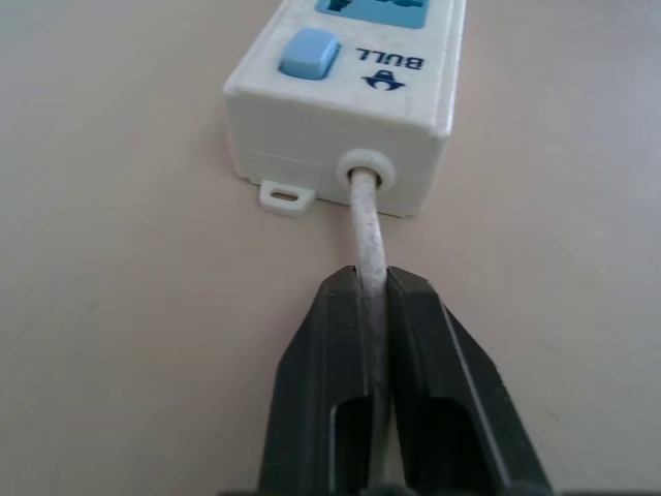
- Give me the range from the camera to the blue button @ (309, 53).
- About 10.2 cm.
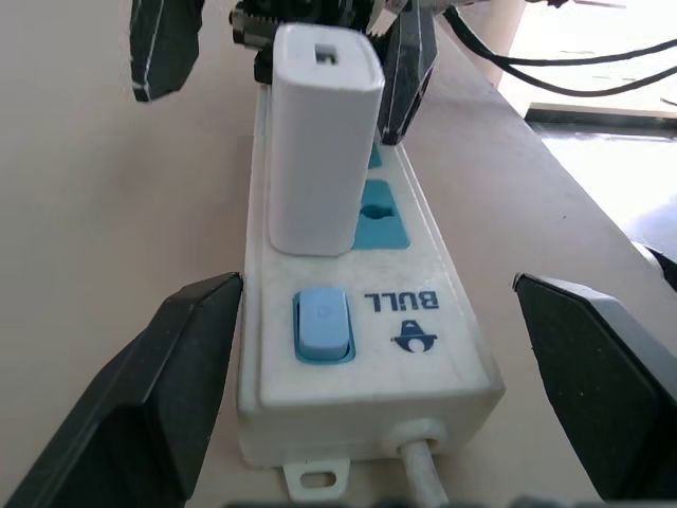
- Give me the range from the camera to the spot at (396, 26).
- About 13.4 cm.
